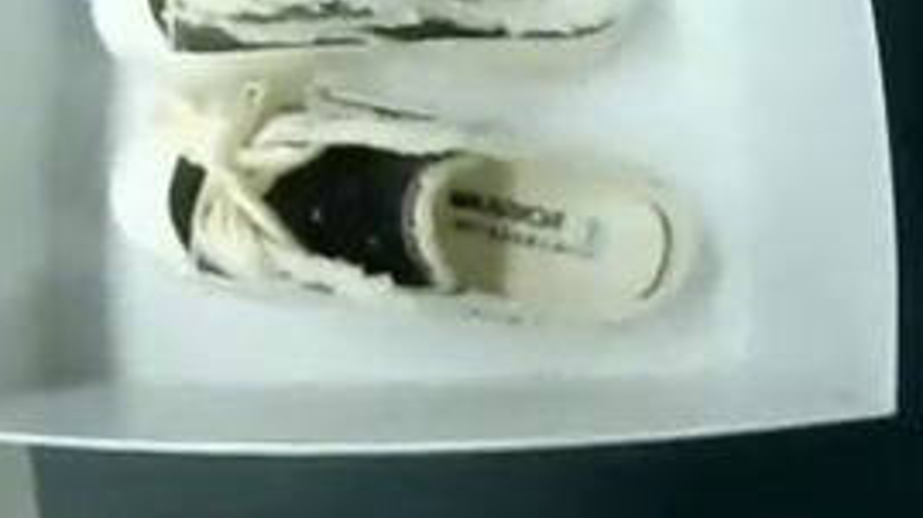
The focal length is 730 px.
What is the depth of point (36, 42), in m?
0.303
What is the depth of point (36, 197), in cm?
32.1
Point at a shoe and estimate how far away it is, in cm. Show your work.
Pixel: (259, 183)
Opposite edges: (389, 307), (419, 118)
Apparent span = √((419 - 389)² + (307 - 118)²) = 191 px
Real span ≈ 6.6 cm
Depth = focal length · real span / apparent span = 730 · 6.6 / 191 = 25.2 cm
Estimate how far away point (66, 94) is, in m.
0.331
